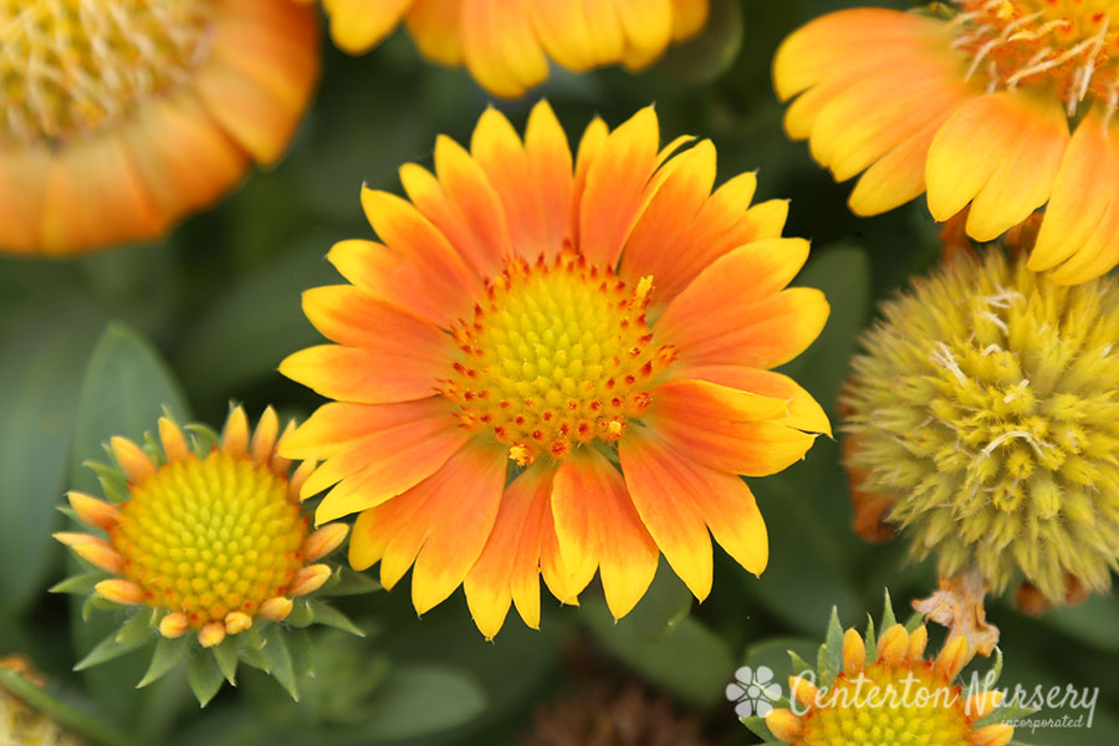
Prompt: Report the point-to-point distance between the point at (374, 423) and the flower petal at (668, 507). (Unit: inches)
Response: 1.7

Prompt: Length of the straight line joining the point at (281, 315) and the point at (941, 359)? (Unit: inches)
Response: 4.9

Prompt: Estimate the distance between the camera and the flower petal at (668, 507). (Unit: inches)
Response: 8.8

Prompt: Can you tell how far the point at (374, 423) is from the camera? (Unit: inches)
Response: 9.2

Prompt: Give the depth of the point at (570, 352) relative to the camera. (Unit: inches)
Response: 9.2

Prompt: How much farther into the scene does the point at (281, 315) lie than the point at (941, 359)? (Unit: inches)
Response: 2.9

